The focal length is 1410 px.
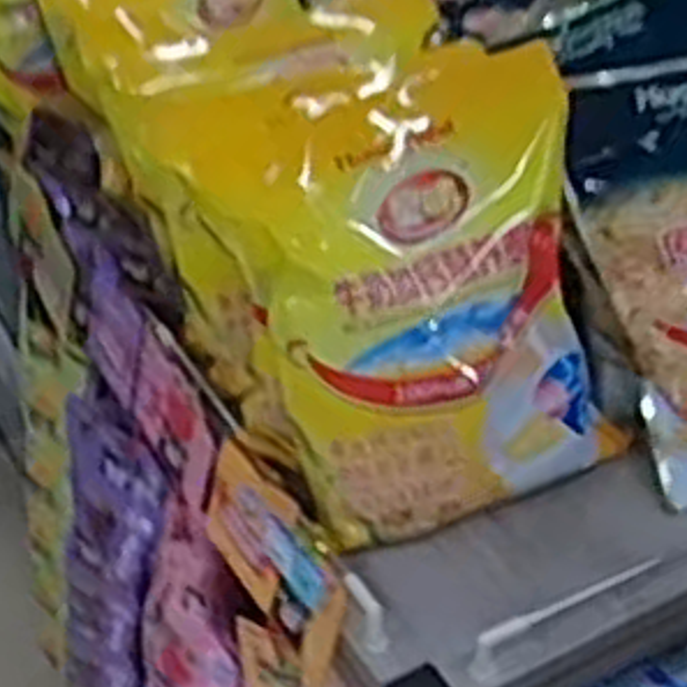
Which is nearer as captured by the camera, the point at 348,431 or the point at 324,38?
the point at 348,431

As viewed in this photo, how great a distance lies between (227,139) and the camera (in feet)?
3.43

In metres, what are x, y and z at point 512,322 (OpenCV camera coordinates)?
(0.125, -0.016, 1.069)

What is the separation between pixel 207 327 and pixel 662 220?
1.241ft

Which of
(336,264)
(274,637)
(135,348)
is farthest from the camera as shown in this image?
(135,348)

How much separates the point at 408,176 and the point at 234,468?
0.918ft

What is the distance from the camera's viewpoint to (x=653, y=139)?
114.9 centimetres

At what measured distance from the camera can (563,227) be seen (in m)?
1.11

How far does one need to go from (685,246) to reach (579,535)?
0.794ft

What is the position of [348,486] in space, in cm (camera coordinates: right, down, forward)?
(0.2, 10.6, 105.7)

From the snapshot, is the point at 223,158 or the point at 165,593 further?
the point at 165,593

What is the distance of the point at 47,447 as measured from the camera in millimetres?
1546

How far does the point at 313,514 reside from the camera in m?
1.08

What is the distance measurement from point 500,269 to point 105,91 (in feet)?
1.24

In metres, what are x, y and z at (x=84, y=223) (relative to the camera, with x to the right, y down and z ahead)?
(-0.245, -0.114, 1.314)

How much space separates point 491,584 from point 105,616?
1.630 feet

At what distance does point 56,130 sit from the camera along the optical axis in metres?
1.39

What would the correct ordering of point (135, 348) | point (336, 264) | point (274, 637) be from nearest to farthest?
point (336, 264)
point (274, 637)
point (135, 348)

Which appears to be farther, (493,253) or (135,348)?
(135,348)

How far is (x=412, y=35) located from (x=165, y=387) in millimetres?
368

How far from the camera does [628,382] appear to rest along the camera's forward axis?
1173 mm

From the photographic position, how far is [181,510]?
4.044ft

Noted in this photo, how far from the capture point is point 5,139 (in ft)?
4.77
